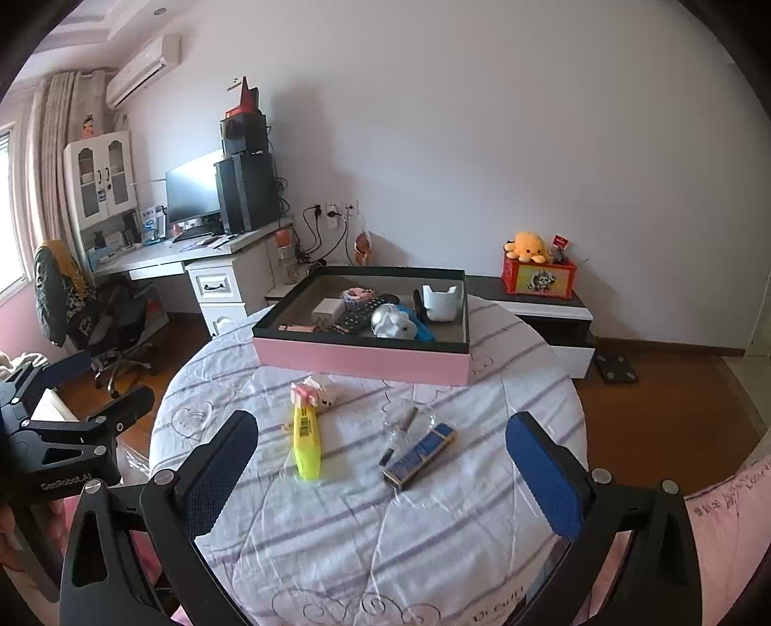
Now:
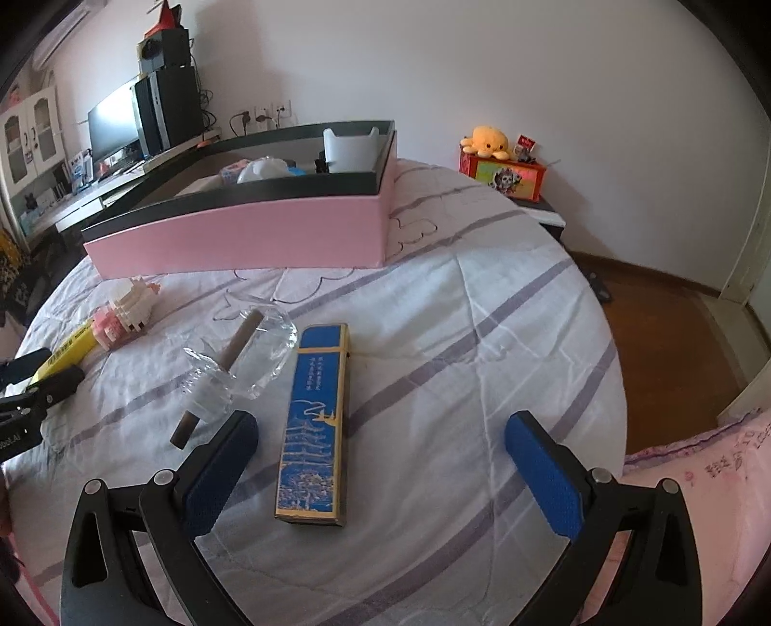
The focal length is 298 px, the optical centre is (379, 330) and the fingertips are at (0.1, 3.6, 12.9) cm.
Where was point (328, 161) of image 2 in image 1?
[427, 307]
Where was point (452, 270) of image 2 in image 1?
[500, 388]
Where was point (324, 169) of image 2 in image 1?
[422, 309]
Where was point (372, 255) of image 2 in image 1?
[462, 380]
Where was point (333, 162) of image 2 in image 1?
[430, 309]
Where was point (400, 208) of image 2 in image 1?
[471, 346]
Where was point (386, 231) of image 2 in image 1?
[469, 369]
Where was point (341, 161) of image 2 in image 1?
[435, 309]
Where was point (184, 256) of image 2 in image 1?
[348, 367]
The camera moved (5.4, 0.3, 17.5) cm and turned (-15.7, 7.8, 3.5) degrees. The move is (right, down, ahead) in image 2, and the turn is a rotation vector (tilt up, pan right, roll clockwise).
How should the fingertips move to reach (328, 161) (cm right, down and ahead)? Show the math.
Same point in image 1: (427, 307)
Lens distortion: too large to triangulate
Depth by eye ≈ 24.5 cm
Right of the camera ≈ -4.7 cm
Down from the camera ≈ -15.9 cm
From the fingertips = (right, down, depth) − fingertips = (-4.7, -15.9, 24.5) − (0.1, 3.6, 12.9) = (-4.8, -19.5, 11.6) cm
Between the fingers? no
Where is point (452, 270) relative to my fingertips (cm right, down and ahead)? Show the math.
Same point in image 1: (500, 388)
Lens distortion: too large to triangulate
Depth by eye ≈ 16.5 cm
Right of the camera ≈ 4.2 cm
Down from the camera ≈ -3.4 cm
From the fingertips = (right, down, depth) − fingertips = (4.2, -3.4, 16.5) − (0.1, 3.6, 12.9) = (4.1, -7.0, 3.6) cm
Between the fingers? no
